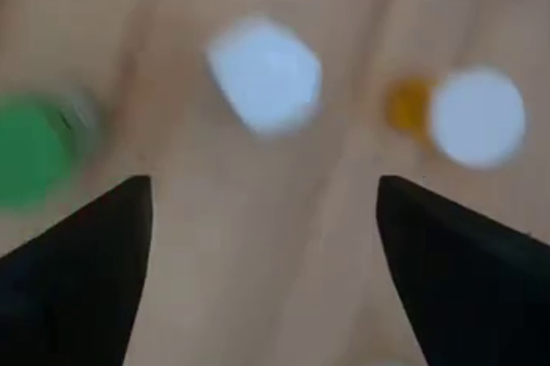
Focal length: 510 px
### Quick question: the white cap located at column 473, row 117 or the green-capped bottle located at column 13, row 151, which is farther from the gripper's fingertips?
white cap

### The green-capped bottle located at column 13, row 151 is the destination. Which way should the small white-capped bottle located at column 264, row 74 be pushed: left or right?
left

